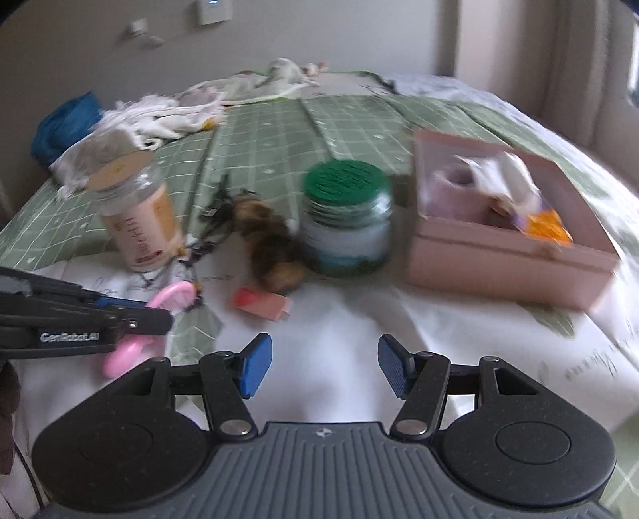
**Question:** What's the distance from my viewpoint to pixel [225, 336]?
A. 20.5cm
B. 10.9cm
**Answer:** A

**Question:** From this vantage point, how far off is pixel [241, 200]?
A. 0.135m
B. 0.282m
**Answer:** B

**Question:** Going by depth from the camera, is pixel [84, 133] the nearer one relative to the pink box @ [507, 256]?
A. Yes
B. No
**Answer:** B

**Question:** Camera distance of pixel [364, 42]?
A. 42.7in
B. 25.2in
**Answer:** A

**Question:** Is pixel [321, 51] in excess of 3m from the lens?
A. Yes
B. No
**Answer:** B

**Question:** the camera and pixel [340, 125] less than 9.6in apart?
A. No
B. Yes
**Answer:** A

